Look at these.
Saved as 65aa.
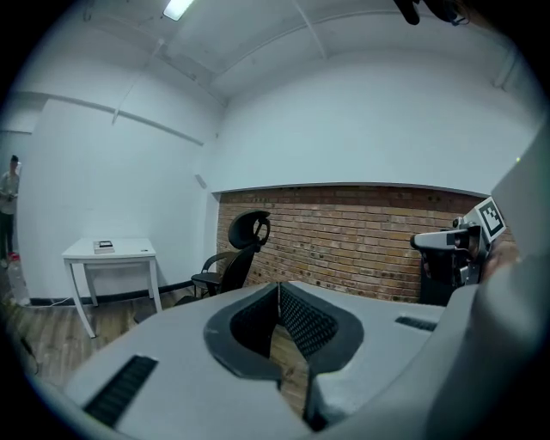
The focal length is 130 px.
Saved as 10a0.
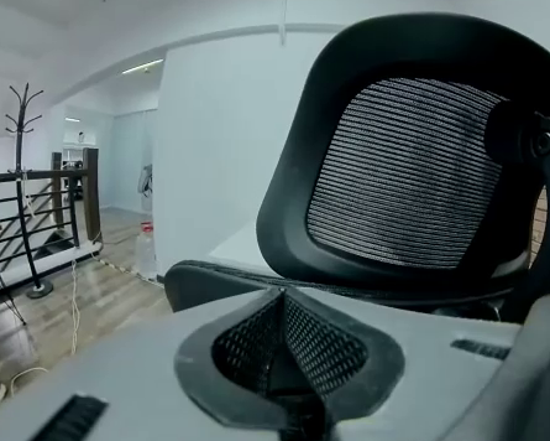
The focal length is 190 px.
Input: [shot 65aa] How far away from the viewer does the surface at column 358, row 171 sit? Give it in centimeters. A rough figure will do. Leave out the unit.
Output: 82
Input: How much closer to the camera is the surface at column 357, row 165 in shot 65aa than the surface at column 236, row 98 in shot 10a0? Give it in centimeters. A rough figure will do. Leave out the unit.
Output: 31
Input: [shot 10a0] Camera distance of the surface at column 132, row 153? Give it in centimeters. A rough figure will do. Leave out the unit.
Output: 358
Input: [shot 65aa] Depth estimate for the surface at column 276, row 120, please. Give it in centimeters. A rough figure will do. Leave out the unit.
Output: 124
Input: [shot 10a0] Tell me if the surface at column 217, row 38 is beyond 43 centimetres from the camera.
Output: yes
